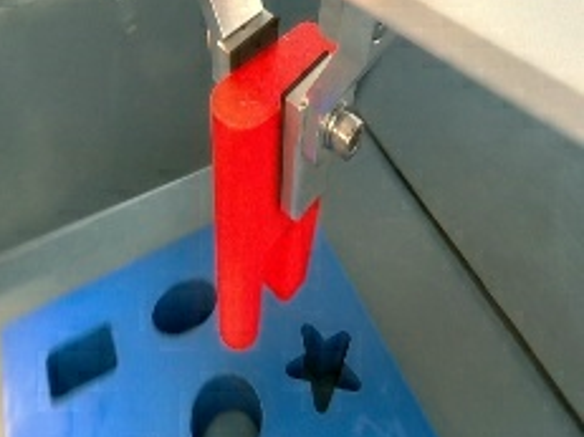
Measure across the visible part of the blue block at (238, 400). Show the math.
Real size ≈ 25.0 cm
Opposite edges: (6, 400), (413, 400)
Size in pixels = 413 - 6 = 407 px
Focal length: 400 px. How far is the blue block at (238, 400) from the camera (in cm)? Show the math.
Distance = focal length × real size / size in pixels = 400 × 25.0 / 407 = 24.6 cm
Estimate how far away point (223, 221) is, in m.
0.140
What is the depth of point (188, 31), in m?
0.342
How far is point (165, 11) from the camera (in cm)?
32.8
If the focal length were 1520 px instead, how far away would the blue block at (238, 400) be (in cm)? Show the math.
Distance = focal length × real size / size in pixels = 1520 × 25.0 / 407 = 93.4 cm
